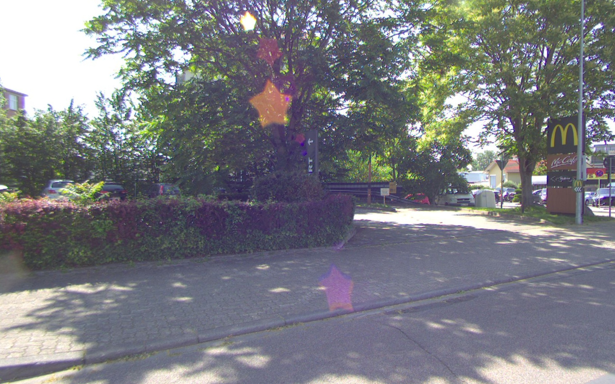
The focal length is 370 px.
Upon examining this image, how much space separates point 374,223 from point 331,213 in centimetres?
543

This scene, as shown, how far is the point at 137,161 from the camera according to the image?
1040 inches

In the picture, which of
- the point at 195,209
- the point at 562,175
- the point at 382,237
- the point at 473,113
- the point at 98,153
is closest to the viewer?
the point at 195,209

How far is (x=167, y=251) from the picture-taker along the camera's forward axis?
7044 mm

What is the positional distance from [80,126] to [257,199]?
2444cm

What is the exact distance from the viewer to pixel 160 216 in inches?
272

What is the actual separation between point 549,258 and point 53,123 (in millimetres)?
29695

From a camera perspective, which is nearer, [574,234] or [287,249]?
[287,249]

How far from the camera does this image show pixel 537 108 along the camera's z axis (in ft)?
53.3

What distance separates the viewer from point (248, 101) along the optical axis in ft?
33.9

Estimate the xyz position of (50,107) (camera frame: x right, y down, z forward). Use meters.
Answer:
(-18.15, -5.78, 26.93)

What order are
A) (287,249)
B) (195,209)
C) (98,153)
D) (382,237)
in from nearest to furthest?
(195,209) → (287,249) → (382,237) → (98,153)

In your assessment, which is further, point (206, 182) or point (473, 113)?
point (473, 113)

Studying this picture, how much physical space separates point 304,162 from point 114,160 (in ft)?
69.9

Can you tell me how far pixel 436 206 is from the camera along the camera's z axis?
74.6 feet

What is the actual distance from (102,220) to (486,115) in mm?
21521

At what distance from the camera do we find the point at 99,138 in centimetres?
2569

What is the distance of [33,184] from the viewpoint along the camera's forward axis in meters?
28.0

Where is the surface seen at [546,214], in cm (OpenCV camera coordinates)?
(1004, 91, 1545)

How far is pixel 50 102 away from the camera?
27.2 meters

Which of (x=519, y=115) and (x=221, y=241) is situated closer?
(x=221, y=241)

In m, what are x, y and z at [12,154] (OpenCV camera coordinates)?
(-20.27, -2.46, 26.31)

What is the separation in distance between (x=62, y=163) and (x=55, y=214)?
25.3 meters
